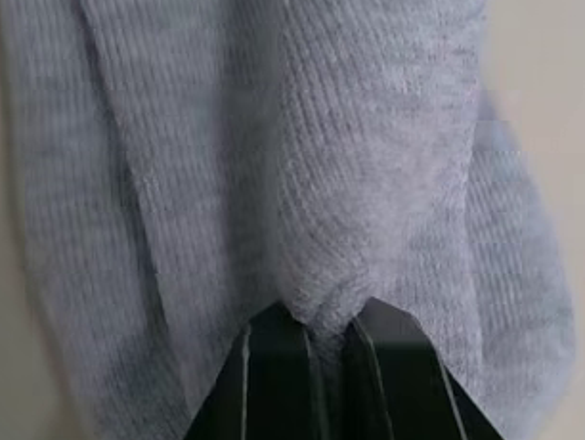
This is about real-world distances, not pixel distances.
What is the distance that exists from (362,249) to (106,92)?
0.140 ft

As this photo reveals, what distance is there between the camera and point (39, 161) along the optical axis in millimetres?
105

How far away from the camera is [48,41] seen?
107 mm

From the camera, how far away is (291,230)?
0.281ft

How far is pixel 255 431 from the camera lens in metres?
0.066

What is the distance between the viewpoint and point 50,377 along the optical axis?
106 mm

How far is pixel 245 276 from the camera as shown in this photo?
9.2 cm

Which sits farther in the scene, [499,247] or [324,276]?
[499,247]

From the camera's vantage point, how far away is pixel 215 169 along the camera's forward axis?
0.319ft

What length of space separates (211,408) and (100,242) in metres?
0.040

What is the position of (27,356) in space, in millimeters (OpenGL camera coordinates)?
(-39, -20, -107)

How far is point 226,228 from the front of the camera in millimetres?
95

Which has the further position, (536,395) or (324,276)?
(536,395)

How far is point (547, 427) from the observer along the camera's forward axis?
115 millimetres

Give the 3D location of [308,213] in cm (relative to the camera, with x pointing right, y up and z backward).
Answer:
(0.2, 0.1, -8.6)

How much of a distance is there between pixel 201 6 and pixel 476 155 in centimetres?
4.6

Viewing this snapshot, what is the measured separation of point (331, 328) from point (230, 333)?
16 mm

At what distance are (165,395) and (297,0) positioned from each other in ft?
0.171

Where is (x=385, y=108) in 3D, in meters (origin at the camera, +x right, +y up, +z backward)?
(0.011, 0.013, -0.091)

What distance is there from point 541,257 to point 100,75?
0.245 ft
